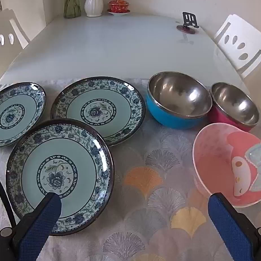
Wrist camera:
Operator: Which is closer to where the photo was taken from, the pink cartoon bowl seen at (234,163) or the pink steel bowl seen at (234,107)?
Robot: It's the pink cartoon bowl.
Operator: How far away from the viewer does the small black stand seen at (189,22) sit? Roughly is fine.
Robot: The depth is 0.65m.
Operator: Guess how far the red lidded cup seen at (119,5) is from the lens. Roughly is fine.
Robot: That's 0.69m.
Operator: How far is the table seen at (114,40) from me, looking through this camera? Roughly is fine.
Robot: 0.54m, roughly.
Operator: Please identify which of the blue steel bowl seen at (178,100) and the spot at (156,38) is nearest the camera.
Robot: I'd say the blue steel bowl seen at (178,100).
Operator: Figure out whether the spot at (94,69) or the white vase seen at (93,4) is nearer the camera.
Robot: the spot at (94,69)
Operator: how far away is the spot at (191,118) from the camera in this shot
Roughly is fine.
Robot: Roughly 0.26m from the viewpoint.
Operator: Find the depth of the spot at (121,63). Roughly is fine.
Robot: Somewhere near 0.44m.
